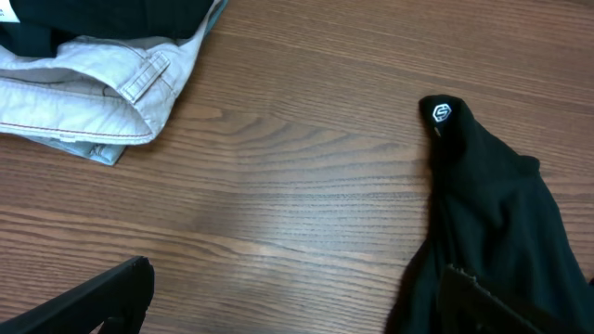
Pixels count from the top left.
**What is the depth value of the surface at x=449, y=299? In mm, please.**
The depth is 90 millimeters.

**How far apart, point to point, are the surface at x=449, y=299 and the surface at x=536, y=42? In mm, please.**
Roughly 448 millimeters in a straight line.

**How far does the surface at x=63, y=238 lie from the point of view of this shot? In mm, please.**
Maybe 255 millimeters.

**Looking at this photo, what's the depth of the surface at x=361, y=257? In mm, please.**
Approximately 287 millimeters.

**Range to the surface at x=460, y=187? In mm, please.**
It's 273 millimeters away.

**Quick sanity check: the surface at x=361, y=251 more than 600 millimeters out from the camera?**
no

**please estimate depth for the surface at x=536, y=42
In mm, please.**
The camera is 388 millimeters from the surface at x=536, y=42.

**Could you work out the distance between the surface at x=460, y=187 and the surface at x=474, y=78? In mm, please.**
Straight line: 166 millimeters.

